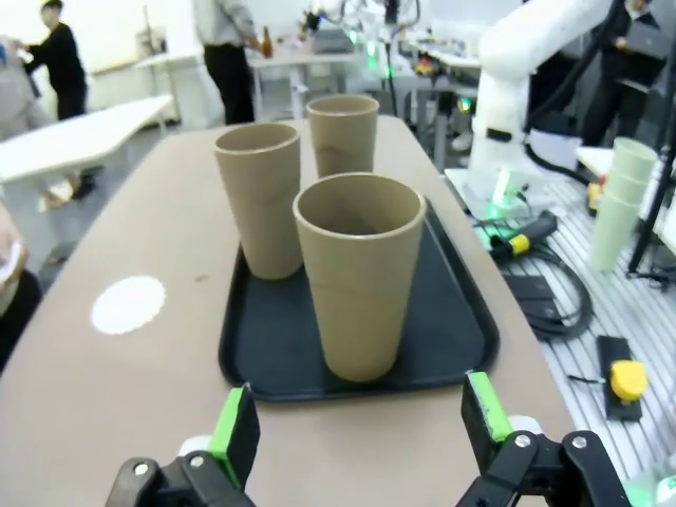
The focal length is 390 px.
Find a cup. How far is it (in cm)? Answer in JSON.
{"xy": [357, 221], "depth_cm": 29.8}
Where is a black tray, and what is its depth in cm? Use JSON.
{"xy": [268, 351], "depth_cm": 35.3}
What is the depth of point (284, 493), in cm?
24.6
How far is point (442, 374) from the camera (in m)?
0.324
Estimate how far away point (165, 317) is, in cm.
39.2
